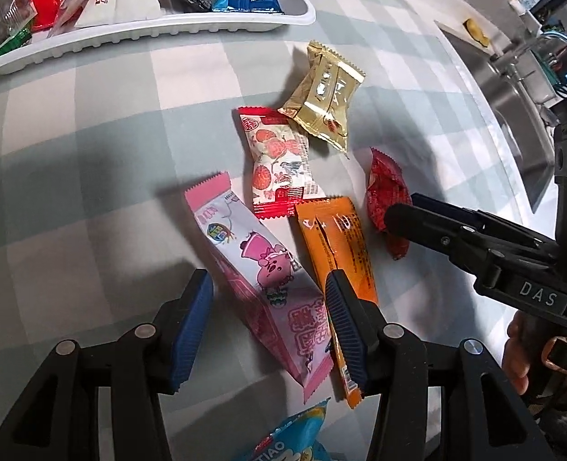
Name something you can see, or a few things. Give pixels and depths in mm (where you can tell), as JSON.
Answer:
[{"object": "gold packet", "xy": [325, 95], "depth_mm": 163}, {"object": "white tray", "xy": [138, 31]}, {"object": "white-and-red packet", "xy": [279, 161], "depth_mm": 149}, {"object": "pink packet", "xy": [263, 278], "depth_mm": 121}, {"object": "orange packet", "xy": [335, 242], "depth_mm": 159}, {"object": "steel sink", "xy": [518, 132]}]

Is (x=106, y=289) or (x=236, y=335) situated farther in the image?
(x=236, y=335)

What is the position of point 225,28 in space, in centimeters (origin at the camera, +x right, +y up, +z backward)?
(-4.0, 14.6, -16.6)

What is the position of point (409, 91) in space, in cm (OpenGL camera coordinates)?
(13.2, 13.9, -24.6)

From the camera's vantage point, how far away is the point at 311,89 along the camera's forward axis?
0.16 metres

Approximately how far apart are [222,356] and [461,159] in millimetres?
293

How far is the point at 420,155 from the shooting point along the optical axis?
22.6 centimetres

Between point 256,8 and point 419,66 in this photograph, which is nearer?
point 256,8

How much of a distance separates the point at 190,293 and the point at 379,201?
0.439 ft

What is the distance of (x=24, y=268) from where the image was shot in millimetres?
99

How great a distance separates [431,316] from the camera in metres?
0.19

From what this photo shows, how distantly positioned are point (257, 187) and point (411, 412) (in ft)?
0.41

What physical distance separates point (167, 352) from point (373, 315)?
66 mm

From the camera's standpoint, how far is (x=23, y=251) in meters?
0.10

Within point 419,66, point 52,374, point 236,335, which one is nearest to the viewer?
point 52,374

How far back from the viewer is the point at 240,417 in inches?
5.06

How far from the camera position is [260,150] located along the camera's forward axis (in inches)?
5.89

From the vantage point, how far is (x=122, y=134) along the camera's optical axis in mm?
132
